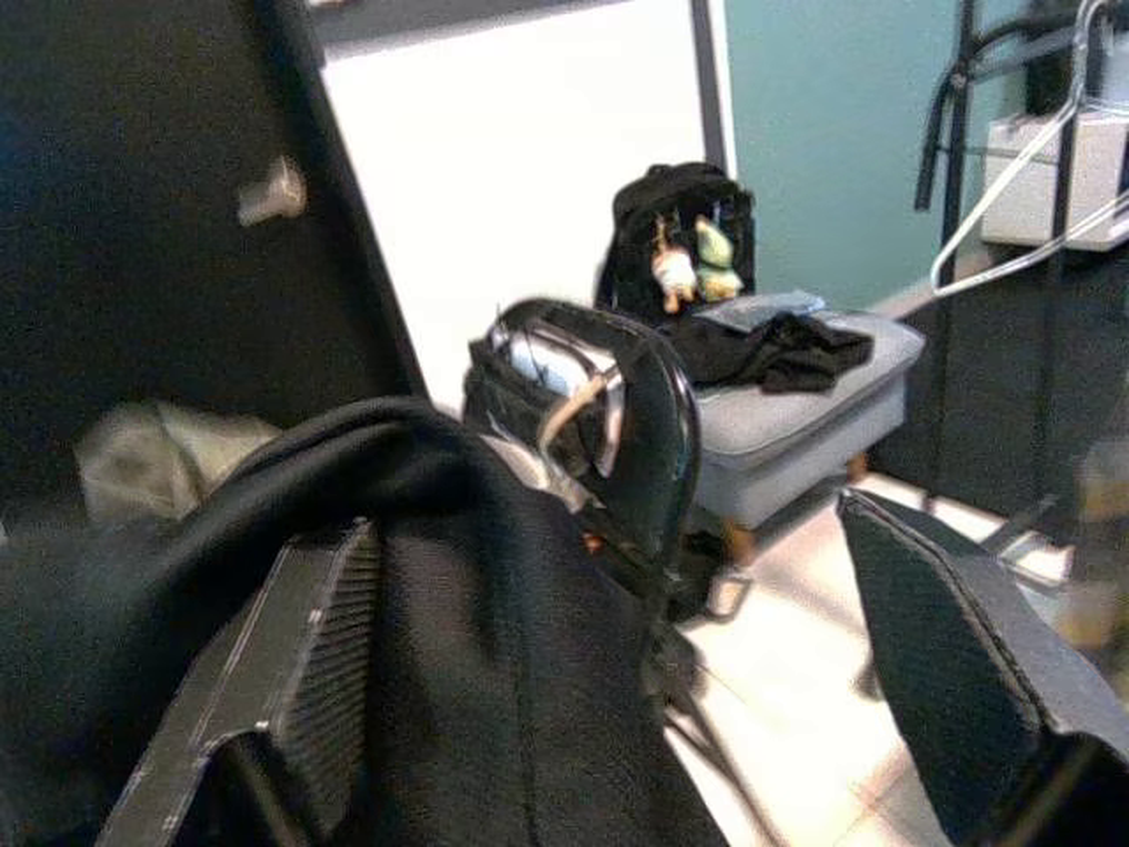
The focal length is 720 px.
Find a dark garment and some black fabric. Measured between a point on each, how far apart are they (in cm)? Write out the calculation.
Dark garment: at (794, 353), depth ≈ 115.7 cm
Black fabric: at (512, 736), depth ≈ 8.6 cm
Gap across the image ≈ 40.5 cm
Depth gap = 115.7 − 8.6 = 107.1 cm
Total distance = √(gap across the image² + depth gap²) = √(40.5² + 107.1²) = 114.5 cm
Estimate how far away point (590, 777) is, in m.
0.079
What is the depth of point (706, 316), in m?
1.194
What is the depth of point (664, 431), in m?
0.610
